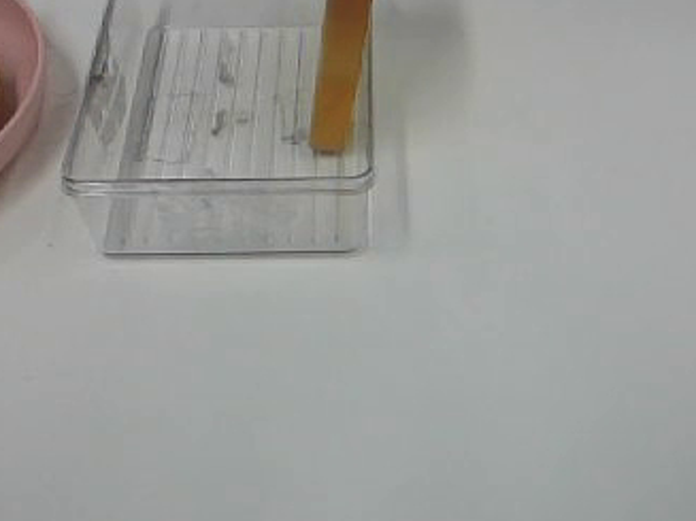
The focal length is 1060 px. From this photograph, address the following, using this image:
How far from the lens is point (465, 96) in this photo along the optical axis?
54.9cm

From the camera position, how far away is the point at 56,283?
0.468 meters

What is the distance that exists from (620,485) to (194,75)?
30.8 cm

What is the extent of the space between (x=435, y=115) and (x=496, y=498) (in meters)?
0.219

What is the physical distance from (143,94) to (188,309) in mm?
146

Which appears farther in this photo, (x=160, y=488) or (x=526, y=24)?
(x=526, y=24)

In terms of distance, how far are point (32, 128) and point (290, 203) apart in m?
0.159

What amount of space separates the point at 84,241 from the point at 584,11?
0.301 m

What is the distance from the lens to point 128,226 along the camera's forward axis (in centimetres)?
46.5

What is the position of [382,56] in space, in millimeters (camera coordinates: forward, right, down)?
(572, 18, -109)

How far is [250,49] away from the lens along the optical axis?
1.899 ft

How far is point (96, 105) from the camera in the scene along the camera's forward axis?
49.1cm

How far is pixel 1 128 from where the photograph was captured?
52.4cm

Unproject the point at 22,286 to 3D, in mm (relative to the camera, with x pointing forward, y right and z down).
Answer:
(468, -144, 11)

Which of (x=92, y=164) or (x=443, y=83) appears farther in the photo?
(x=443, y=83)

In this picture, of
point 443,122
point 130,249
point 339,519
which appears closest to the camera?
point 339,519

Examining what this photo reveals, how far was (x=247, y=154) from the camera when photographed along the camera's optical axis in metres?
0.522

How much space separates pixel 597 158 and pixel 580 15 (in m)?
0.115

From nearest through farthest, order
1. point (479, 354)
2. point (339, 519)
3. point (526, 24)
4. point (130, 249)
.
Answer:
point (339, 519) < point (479, 354) < point (130, 249) < point (526, 24)

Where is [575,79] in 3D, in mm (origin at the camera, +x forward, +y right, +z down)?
(554, 117, -93)

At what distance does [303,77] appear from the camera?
1.841 ft

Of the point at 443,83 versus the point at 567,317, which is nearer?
the point at 567,317

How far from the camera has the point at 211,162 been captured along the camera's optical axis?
519 mm
